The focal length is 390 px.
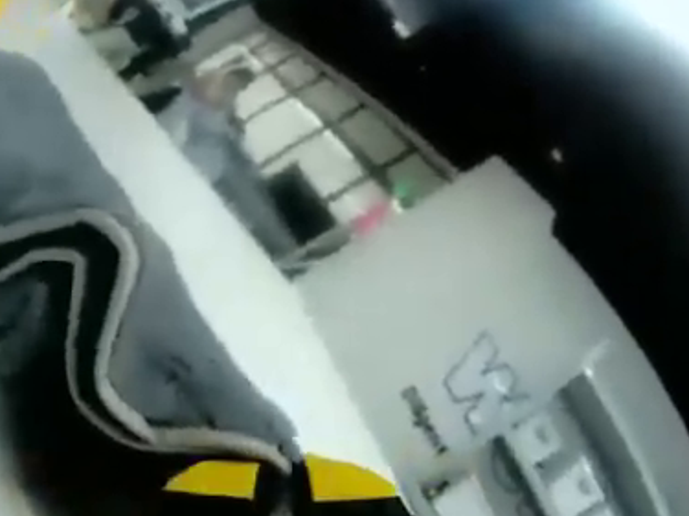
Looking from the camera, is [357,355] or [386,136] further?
[386,136]

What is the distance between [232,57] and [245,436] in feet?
20.84

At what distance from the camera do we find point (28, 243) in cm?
8.8

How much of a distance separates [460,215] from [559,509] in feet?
7.26

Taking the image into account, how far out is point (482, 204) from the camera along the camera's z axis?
9.835 ft

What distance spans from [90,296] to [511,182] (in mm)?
3337

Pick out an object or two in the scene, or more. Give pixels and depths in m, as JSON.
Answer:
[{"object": "towel", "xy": [28, 254], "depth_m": 0.088}]

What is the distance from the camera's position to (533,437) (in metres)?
1.85

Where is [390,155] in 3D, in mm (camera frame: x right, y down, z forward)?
(532, -1133, 4214)

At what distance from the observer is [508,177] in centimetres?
303.3

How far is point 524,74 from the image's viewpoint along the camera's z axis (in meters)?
2.44

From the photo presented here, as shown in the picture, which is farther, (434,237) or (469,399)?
(434,237)

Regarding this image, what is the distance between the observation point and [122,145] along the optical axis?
35.8cm

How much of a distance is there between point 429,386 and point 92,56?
8.705 feet

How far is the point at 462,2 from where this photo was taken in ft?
1.84

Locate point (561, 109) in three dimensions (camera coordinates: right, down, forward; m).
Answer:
(1.586, -1.050, 2.330)

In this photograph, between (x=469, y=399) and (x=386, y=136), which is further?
(x=386, y=136)

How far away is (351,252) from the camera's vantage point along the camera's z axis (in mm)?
3058
